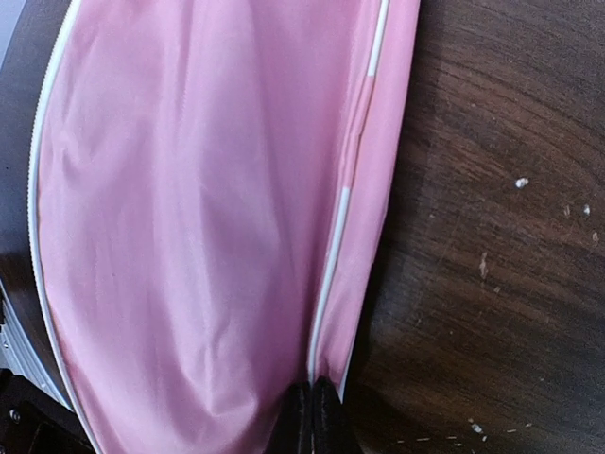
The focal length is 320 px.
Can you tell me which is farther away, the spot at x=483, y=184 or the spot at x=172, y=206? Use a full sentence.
In this photo, of the spot at x=483, y=184 and the spot at x=172, y=206, the more distant one is the spot at x=172, y=206.
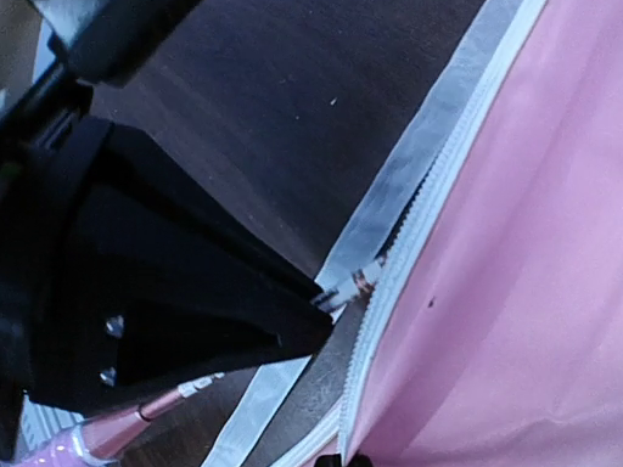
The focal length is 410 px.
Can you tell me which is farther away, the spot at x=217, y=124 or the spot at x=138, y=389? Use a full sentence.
In this photo, of the spot at x=217, y=124 and the spot at x=138, y=389, the more distant one is the spot at x=217, y=124.
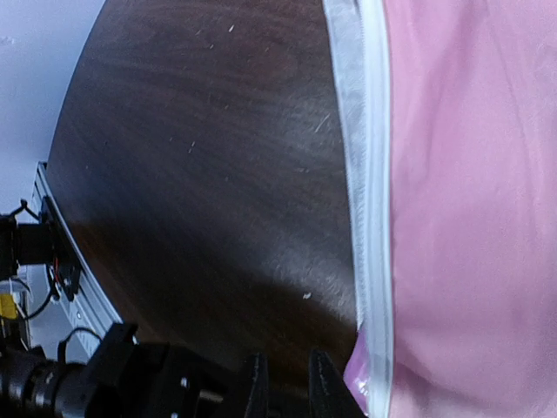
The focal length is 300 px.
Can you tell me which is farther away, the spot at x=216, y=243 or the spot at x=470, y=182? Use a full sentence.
In this photo, of the spot at x=216, y=243 and the spot at x=470, y=182, the more distant one is the spot at x=216, y=243.
